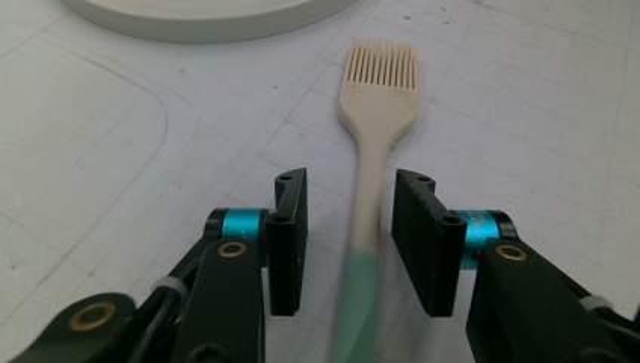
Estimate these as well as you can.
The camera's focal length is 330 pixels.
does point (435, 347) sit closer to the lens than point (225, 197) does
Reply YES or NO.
YES
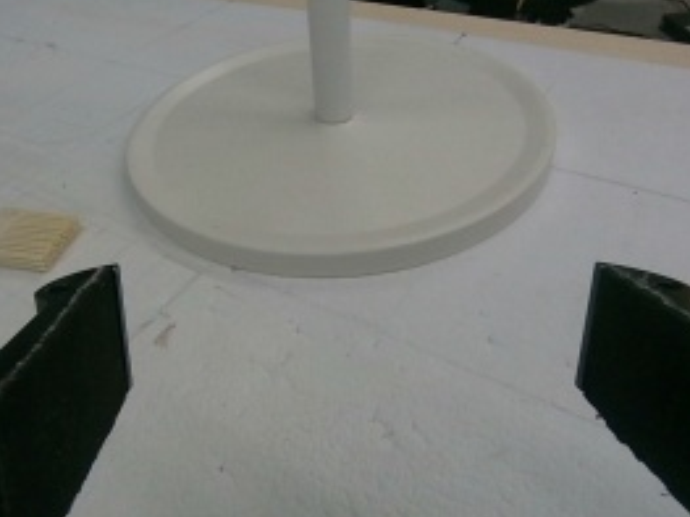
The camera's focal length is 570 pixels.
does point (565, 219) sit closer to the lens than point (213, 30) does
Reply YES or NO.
YES
